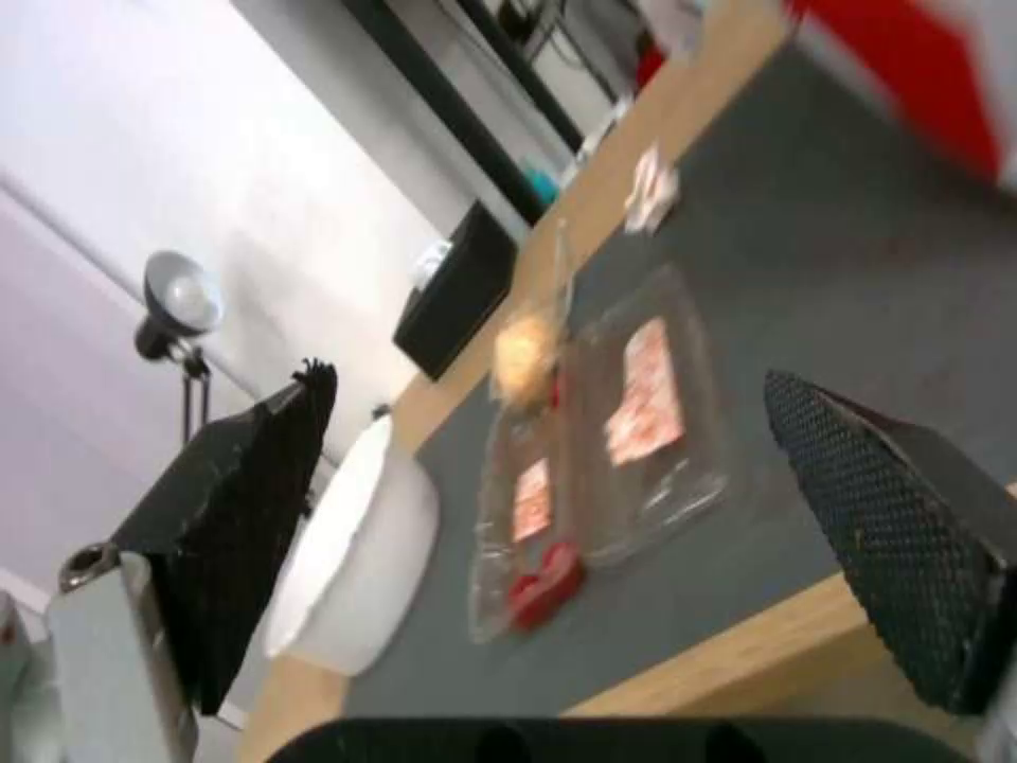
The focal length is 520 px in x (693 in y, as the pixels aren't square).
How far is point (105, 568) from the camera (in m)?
0.069
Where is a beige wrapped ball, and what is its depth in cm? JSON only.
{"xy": [524, 355], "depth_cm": 50.7}
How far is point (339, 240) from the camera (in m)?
0.943
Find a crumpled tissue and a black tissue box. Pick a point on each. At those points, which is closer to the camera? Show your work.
Crumpled tissue: at (648, 191), depth: about 49.1 cm
Black tissue box: at (457, 291), depth: about 83.4 cm
Compare the depths: 49.1 < 83.4
Closer to the camera: crumpled tissue
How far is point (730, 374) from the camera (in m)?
0.328
